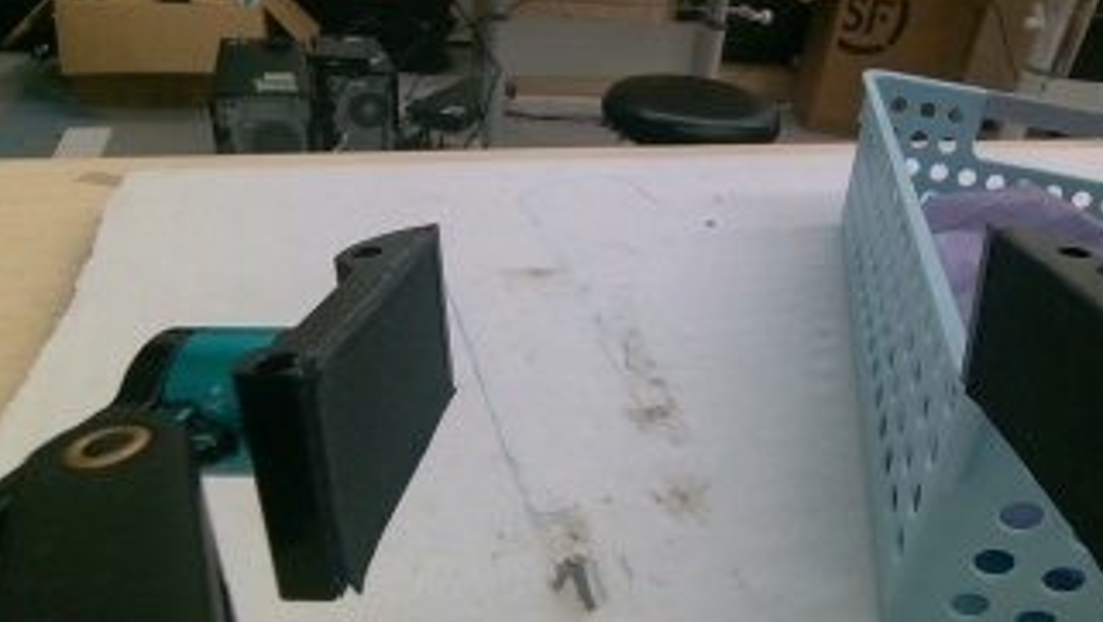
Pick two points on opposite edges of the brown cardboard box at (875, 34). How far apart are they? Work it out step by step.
Real span: about 55.1 cm
Opposite edges: (820, 16), (963, 64)
Span in pixels = sqrt((963 - 820)^2 + (64 - 16)^2) = 151 px
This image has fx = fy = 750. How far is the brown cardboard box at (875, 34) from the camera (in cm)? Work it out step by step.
Depth = focal length * real span / span in pixels = 750 * 55.1 / 151 = 273.7 cm
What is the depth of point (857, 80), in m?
2.658
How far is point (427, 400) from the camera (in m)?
0.090
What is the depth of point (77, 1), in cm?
195.8
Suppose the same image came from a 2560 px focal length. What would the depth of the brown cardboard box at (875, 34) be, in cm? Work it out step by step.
Depth = focal length * real span / span in pixels = 2560 * 55.1 / 151 = 934.1 cm
